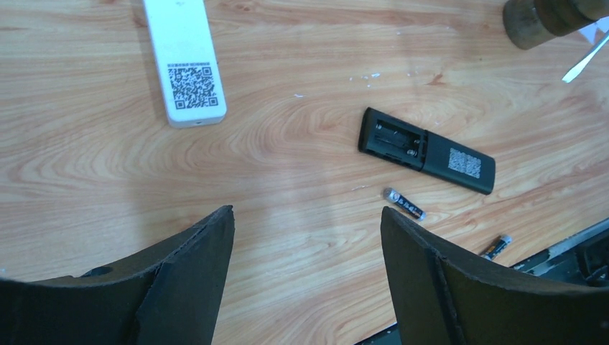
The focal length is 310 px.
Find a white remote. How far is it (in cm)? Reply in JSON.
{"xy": [178, 25], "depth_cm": 19.0}
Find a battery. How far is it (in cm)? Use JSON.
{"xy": [392, 195], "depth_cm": 26.1}
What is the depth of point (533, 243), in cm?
34.1
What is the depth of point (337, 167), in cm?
25.0
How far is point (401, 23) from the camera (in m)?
0.293
